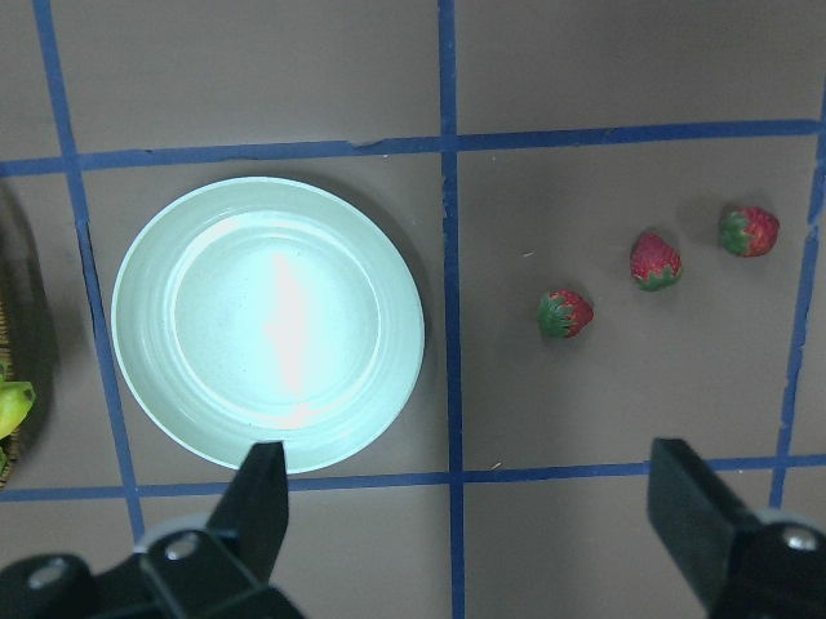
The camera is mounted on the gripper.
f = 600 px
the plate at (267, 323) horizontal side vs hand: left
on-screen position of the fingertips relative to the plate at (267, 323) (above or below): below
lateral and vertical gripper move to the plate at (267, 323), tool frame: 12 cm to the left, 2 cm down
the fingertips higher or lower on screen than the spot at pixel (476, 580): higher
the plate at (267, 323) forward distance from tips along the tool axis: 24 cm
